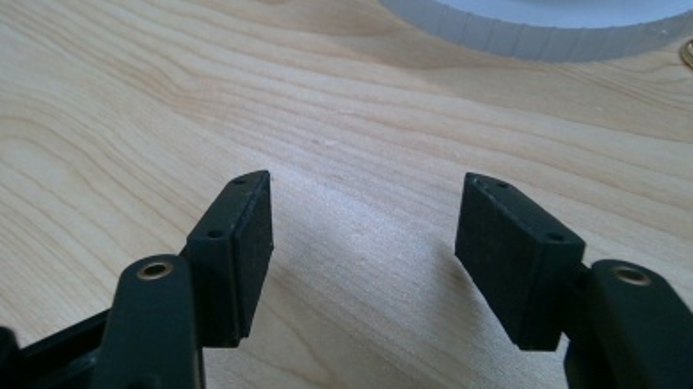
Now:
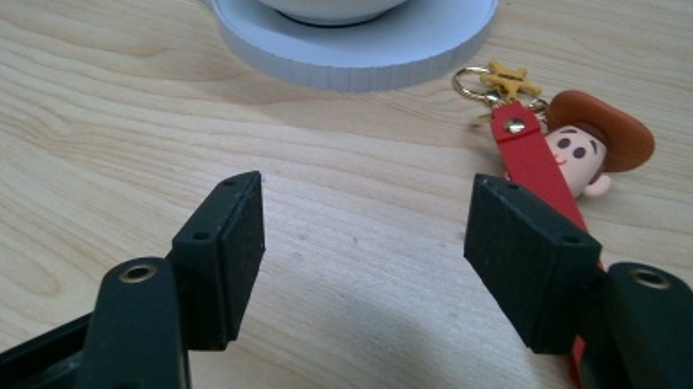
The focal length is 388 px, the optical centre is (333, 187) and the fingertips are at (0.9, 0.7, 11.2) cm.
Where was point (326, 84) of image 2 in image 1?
[507, 48]
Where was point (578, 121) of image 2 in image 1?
out of view
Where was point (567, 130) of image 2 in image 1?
out of view
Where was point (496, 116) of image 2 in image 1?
out of view
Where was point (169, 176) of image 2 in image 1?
[316, 150]
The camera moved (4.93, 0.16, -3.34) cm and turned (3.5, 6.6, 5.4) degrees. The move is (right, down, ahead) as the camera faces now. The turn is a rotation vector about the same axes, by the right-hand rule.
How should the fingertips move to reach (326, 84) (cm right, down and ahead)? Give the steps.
In image 1: (507, 48)
Lens distortion: small
Corrected for the turn = (507, 48) rotated by (-3.5, -6.6, -5.4) degrees = (441, 67)
Shift in x = 441 - 326 = 115 px
Pixels from centre = 441 - 333 = 108 px
Depth = (focal length * move right - pixels from centre * move ahead) / shift = (388 * 4.93 - 108 * (-3.34)) / 115 = (1912.84 - (-360.72)) / 115 = 2273.56 / 115 = 19.8 cm
Right of the camera = (x - centre x) * depth / focal length = (326 - 333) * 19.8 / 388 = -0.4 cm
Down from the camera = (y - centre y) * depth / focal length = (84 - 187) * 19.8 / 388 = -5.3 cm
From the fingertips = (right, down, depth) - fingertips = (-0.4, -5.3, 19.8) - (0.9, 0.7, 11.2) = (-1.3, -6.0, 8.6) cm
Between the fingers? no
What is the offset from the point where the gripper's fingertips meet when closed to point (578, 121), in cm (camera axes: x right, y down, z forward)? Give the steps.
In image 1: out of view, so can't triangulate
Estimated depth ~ 14.8 cm
Right of the camera = (x - centre x) * depth / focal length = (578 - 333) * 14.8 / 388 = 9.3 cm
Down from the camera = (y - centre y) * depth / focal length = (121 - 187) * 14.8 / 388 = -2.5 cm
From the fingertips = (right, down, depth) - fingertips = (9.3, -2.5, 14.8) - (0.9, 0.7, 11.2) = (8.4, -3.2, 3.6) cm
Between the fingers? no
